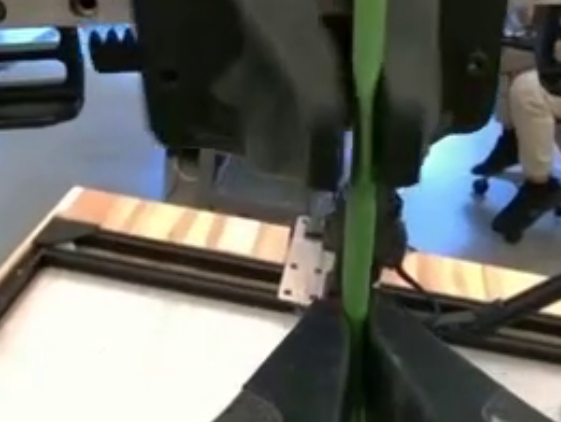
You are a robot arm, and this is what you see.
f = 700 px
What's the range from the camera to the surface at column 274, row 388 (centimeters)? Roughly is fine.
8 cm
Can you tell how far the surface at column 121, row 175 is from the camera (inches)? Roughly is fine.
113 in
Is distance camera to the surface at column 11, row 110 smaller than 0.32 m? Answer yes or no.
yes
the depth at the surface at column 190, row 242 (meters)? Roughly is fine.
0.90 m
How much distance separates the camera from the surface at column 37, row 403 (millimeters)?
648 mm
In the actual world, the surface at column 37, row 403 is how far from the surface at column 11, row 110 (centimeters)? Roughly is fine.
54 cm
